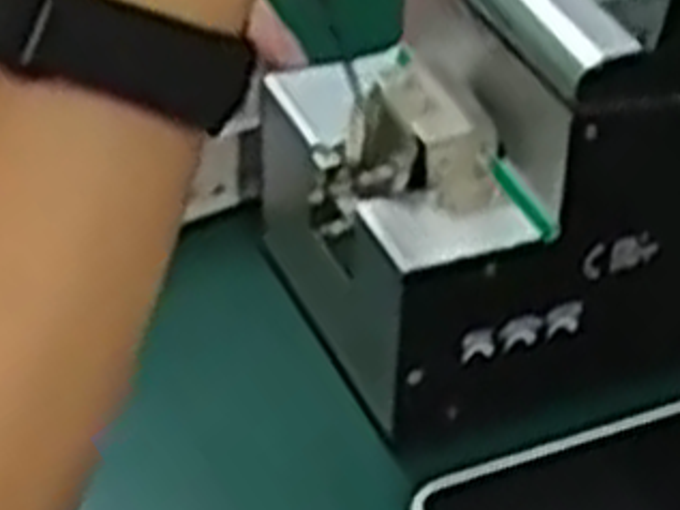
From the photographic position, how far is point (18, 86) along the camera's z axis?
1.367 feet

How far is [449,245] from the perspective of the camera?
0.554m

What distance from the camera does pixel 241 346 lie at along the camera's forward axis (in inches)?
22.42

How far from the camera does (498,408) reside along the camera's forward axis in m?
0.596

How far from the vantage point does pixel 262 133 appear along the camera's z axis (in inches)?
25.97

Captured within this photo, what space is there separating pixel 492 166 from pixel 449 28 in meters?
0.064

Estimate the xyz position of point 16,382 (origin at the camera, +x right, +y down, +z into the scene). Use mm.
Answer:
(-74, 29, 405)

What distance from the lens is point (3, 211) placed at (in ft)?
1.384

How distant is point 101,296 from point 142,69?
0.183ft

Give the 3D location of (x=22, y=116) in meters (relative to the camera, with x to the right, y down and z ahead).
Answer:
(-0.075, -0.033, 0.419)

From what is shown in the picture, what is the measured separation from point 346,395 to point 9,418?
0.206 m

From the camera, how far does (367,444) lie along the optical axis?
1.967 ft

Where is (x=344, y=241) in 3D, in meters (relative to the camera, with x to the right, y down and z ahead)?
(0.002, -0.005, 0.587)

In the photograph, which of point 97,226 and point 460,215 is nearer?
point 97,226

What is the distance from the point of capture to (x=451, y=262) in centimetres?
54.8

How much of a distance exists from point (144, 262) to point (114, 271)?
1.2 centimetres

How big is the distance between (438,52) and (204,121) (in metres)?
0.186

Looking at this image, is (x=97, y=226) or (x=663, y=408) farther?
(x=663, y=408)

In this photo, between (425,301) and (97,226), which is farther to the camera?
(425,301)

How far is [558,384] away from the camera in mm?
599

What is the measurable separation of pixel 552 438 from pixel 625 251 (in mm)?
70
